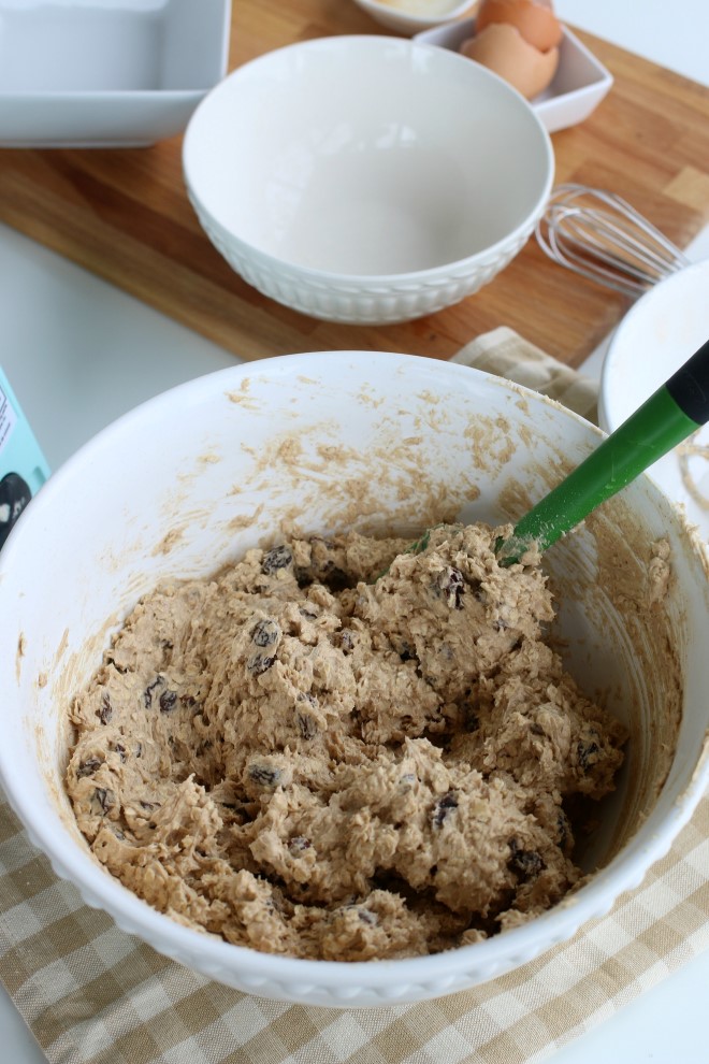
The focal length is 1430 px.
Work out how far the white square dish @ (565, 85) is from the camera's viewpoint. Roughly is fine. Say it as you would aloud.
Seventy-four centimetres.
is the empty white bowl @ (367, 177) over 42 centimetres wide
No.
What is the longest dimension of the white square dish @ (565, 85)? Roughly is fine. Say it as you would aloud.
Ten centimetres.
